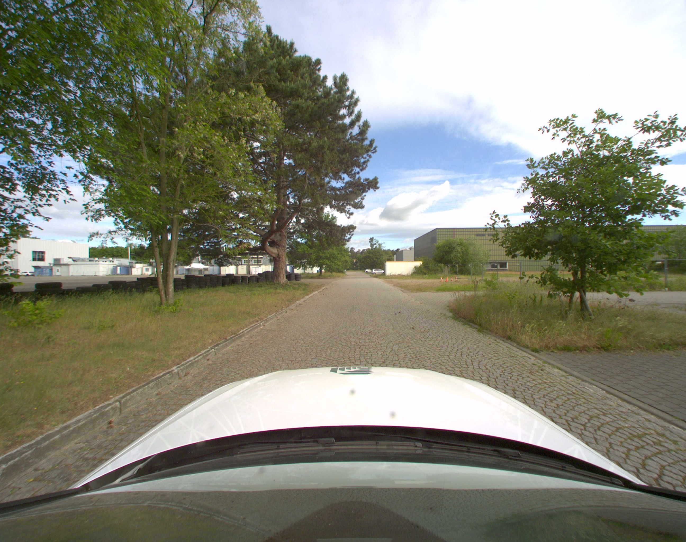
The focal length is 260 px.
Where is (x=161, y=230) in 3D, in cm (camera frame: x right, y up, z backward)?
(-586, 120, -807)

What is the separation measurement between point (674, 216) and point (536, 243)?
8.75 ft

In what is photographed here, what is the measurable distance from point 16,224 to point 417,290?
58.9 feet

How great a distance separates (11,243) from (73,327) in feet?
7.49

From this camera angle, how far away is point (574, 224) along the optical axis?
20.7ft

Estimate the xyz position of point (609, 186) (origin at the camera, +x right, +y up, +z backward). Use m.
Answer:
(6.72, 2.09, -6.59)

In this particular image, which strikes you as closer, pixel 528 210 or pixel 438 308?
pixel 528 210

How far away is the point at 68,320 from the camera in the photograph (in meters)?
5.70

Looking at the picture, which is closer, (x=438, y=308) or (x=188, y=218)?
(x=188, y=218)

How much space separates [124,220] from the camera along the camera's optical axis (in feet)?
17.5

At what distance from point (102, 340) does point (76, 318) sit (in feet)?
8.46

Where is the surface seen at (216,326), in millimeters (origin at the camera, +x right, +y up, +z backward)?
(-3167, -1354, -6177)

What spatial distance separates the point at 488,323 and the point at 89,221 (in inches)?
467

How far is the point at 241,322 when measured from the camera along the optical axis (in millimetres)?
6758

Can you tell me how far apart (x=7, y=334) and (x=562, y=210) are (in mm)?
13042

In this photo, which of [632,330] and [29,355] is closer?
[29,355]

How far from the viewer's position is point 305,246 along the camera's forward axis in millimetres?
43111

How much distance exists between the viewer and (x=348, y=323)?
731 centimetres

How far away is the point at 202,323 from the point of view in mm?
6383

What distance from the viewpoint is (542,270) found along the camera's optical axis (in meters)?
6.26

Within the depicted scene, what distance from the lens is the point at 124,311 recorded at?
7.47 m

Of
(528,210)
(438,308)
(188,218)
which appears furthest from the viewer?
(438,308)

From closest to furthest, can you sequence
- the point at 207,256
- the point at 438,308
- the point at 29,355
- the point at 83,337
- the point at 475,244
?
the point at 29,355, the point at 83,337, the point at 438,308, the point at 207,256, the point at 475,244
